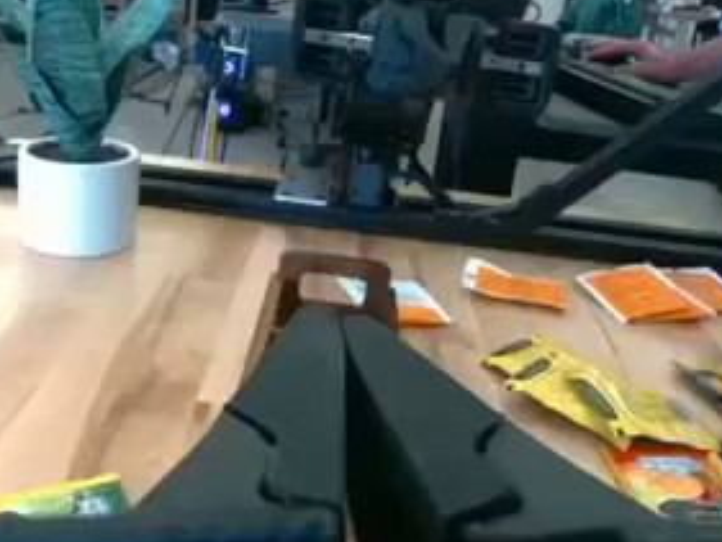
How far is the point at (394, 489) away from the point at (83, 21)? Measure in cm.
About 56 cm.

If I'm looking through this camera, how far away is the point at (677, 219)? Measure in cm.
About 84 cm.

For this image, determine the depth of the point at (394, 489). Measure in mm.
About 79 mm.

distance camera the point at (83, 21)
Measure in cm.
About 57 cm.

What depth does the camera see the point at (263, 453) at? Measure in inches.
About 3 in.

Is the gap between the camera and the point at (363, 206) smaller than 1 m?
Yes.

